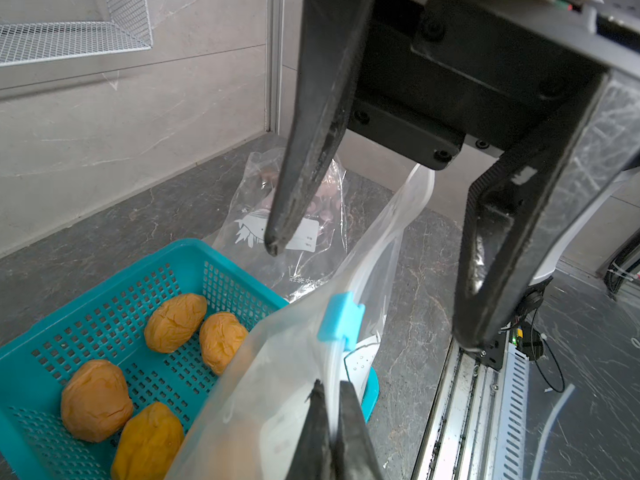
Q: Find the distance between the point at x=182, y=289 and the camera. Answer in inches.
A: 18.7 in.
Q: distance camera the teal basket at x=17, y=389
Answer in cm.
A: 33.5 cm.
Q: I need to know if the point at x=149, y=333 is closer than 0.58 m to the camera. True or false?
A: True.
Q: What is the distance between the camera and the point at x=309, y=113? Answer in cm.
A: 8.7 cm.
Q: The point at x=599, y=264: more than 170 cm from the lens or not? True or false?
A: False.
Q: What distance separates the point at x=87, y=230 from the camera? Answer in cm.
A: 58.8 cm.
